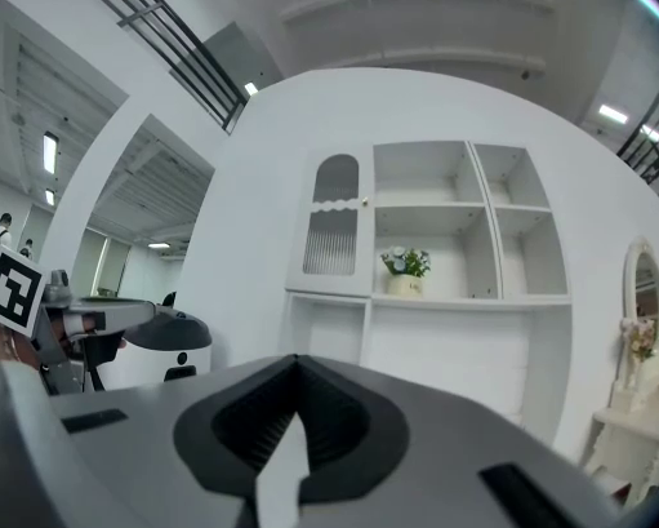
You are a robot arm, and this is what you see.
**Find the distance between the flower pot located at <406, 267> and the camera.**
612 millimetres

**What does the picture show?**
A wide-angle view over a grey and black gripper shows a white wall cabinet with open shelves holding a potted plant, with a white mirrored dressing table on the right and other equipment on the left.

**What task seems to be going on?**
The gripper is facing a white shelf unit, but it isn't clear what task is being done.

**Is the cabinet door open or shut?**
Shut

